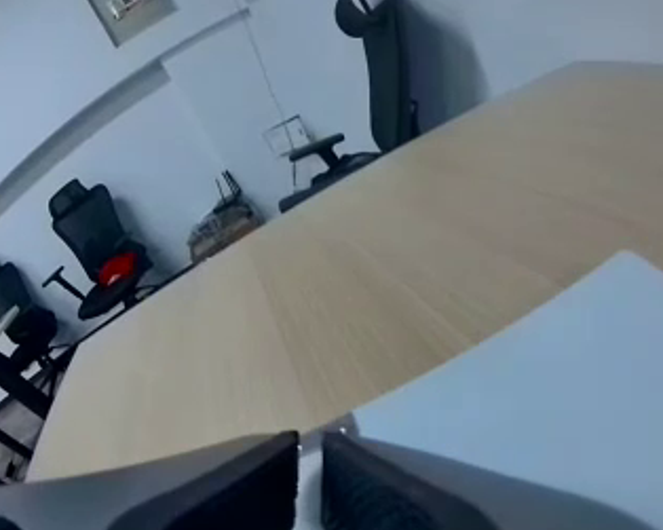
viewer distance to the spot at pixel <182, 400>: 0.222 metres
viewer distance to the spot at pixel <226, 49>: 1.851 metres
viewer distance to the spot at pixel <457, 258>: 0.219 metres
viewer distance to the spot at pixel <85, 408>: 0.268 metres
viewer distance to the spot at pixel <446, 131>: 0.432 metres
viewer distance to the spot at pixel <178, 91>: 1.885 metres
